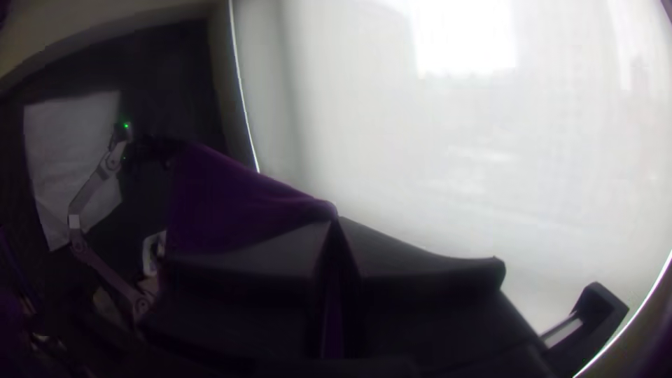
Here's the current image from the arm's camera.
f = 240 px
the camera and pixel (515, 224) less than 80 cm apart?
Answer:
Yep.
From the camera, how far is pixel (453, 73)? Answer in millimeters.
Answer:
Around 472 mm.
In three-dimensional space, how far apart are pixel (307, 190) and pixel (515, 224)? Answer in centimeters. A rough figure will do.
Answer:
80 cm or so.
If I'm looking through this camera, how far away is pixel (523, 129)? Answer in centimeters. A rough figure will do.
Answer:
About 39 cm.
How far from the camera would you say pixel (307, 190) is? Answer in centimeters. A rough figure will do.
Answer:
102 cm.
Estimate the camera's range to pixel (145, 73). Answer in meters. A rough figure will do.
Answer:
Depth: 1.26 m.
